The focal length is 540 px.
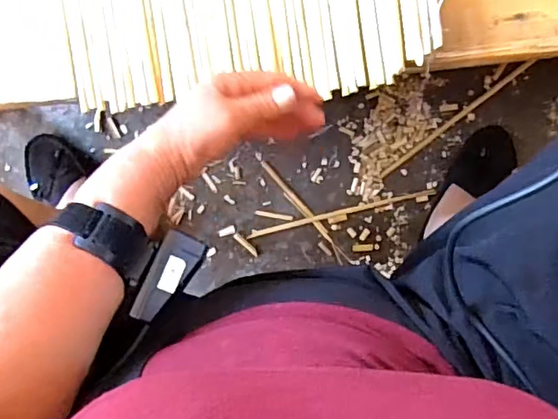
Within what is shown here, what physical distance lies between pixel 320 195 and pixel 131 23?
0.347 metres

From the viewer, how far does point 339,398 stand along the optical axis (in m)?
0.244

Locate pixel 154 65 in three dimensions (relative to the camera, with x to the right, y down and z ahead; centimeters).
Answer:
(-11.7, -13.5, 51.3)

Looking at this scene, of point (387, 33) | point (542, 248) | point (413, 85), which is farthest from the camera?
point (413, 85)

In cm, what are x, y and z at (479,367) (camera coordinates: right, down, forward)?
(14.0, 11.0, 36.7)

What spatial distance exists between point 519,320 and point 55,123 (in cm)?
67.8

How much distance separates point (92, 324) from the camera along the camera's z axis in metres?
0.380

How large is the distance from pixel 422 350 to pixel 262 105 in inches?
8.32

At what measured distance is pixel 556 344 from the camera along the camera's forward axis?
1.109 ft

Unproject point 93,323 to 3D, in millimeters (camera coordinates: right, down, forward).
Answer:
(-128, 79, 379)

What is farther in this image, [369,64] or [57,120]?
[57,120]

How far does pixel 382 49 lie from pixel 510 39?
0.383 ft

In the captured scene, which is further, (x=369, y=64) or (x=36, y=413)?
(x=369, y=64)

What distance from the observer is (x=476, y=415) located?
24.4 centimetres

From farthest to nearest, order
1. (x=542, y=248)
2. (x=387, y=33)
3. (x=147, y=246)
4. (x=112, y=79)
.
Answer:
(x=112, y=79)
(x=387, y=33)
(x=147, y=246)
(x=542, y=248)

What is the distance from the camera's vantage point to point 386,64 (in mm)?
466

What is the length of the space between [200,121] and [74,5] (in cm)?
22.1

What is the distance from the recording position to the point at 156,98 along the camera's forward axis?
1.680 feet

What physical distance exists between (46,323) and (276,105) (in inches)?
8.61

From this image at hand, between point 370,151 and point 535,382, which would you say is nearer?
point 535,382

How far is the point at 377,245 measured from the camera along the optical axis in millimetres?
741

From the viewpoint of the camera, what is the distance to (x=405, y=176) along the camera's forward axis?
28.89 inches

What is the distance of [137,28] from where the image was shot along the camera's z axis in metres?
0.511
